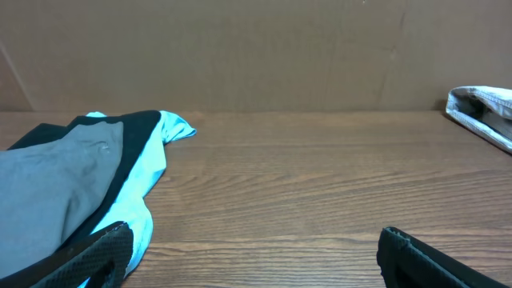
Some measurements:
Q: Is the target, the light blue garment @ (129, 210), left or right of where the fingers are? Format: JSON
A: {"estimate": "left"}
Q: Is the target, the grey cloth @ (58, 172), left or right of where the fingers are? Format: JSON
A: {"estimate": "left"}
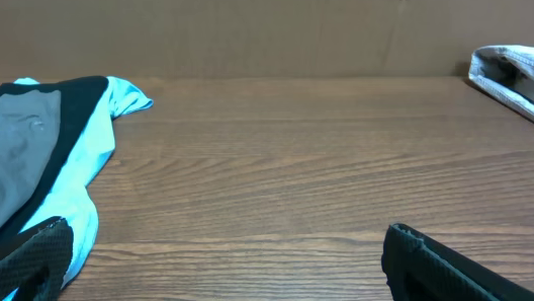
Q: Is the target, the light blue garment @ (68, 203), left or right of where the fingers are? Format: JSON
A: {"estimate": "left"}
